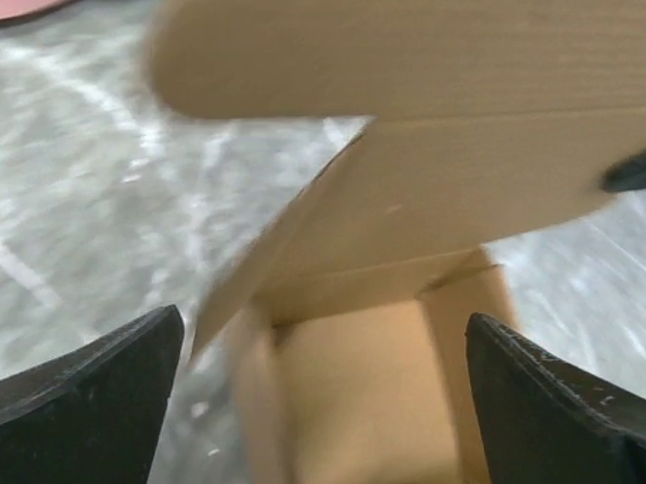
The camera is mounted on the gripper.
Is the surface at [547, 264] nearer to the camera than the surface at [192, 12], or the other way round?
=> surface at [192, 12]
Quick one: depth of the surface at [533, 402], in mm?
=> 95
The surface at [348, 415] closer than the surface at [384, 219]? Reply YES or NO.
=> NO
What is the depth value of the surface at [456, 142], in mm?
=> 133
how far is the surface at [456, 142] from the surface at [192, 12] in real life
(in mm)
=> 75
